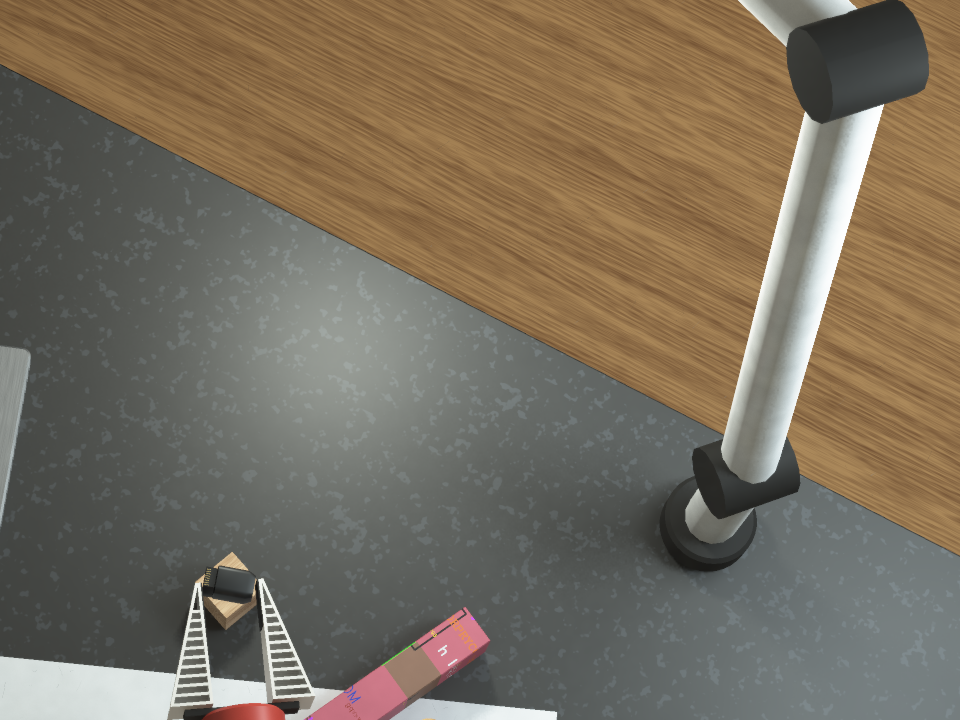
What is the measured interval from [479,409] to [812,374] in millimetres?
1073

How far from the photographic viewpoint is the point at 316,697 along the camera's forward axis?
2148mm

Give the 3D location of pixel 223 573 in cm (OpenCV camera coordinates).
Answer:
(-20.9, 17.4, 193.3)

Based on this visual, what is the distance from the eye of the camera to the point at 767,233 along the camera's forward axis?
3.302 metres

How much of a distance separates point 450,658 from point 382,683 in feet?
0.215

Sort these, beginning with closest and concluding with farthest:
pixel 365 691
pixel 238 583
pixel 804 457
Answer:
pixel 238 583, pixel 365 691, pixel 804 457

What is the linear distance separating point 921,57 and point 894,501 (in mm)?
1675

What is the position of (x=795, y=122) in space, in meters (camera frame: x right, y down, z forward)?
(0.448, -0.337, 3.369)

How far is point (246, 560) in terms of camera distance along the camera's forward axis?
7.169 ft

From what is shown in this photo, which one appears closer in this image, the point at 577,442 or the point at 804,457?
the point at 577,442

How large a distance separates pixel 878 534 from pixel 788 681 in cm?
17.3

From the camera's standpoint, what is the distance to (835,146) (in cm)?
164.1

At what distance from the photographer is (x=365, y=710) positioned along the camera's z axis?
210.3 cm

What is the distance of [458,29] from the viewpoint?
11.016 ft

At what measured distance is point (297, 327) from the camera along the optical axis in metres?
2.271

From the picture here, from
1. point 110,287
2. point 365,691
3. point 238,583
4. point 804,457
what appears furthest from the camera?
point 804,457

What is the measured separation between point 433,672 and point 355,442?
24.4 cm

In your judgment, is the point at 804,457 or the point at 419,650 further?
the point at 804,457

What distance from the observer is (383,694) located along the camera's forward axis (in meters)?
2.110

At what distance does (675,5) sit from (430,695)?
60.16 inches

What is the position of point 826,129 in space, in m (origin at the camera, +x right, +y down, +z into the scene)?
(0.238, -0.158, 1.631)

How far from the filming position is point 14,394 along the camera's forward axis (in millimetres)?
2202

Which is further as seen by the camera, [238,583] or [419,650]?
[419,650]
